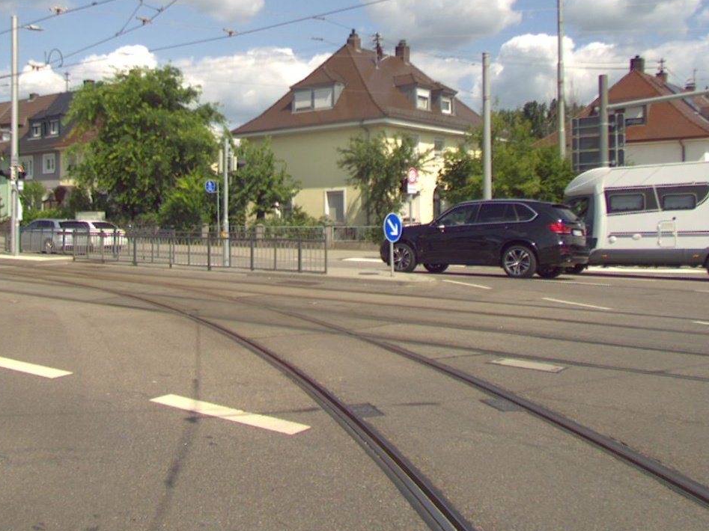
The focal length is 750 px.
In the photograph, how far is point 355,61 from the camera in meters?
40.7

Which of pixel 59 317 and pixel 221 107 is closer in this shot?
pixel 59 317

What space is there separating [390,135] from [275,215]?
23.0ft

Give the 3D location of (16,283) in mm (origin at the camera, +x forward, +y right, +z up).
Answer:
(15296, -7278, -419)

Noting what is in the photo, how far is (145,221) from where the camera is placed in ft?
126

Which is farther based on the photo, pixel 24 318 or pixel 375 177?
pixel 375 177

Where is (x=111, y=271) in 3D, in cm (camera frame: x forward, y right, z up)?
(1909, -640, -19)

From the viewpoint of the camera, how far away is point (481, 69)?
1155 inches

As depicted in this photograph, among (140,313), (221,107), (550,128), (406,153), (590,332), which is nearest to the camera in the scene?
(590,332)

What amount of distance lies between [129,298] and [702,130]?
135ft

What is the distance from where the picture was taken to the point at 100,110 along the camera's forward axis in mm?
40112

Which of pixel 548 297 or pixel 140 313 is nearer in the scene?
pixel 140 313

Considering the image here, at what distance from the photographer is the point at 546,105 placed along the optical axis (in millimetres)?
41590

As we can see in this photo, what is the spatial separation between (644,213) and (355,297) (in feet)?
30.9

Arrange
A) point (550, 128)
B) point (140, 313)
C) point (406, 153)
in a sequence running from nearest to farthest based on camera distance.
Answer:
point (140, 313)
point (406, 153)
point (550, 128)

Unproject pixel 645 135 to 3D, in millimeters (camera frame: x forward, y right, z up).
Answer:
(47509, 17061, 7635)

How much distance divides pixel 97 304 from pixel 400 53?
3775 cm

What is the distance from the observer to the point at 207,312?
10.9 meters

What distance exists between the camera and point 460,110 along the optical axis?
4572cm

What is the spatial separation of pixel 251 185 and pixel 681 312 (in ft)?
84.0

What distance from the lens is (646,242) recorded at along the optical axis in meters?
19.6

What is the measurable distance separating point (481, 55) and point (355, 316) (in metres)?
20.9

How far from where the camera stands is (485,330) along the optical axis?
9.60 metres
